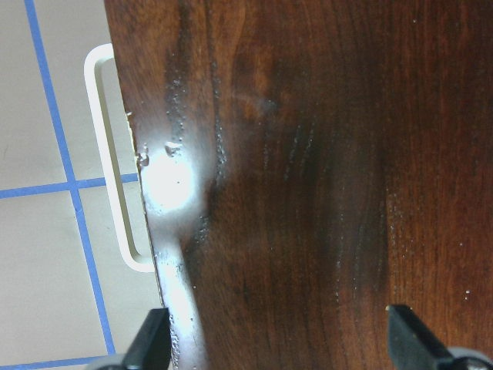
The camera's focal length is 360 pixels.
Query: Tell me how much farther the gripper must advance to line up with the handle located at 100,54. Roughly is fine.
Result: 0.10 m
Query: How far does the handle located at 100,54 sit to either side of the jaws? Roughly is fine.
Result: Left: 0.11 m
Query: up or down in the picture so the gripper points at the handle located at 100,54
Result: Up
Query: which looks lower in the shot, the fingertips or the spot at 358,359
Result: The spot at 358,359
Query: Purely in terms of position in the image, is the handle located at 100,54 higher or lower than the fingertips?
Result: Higher
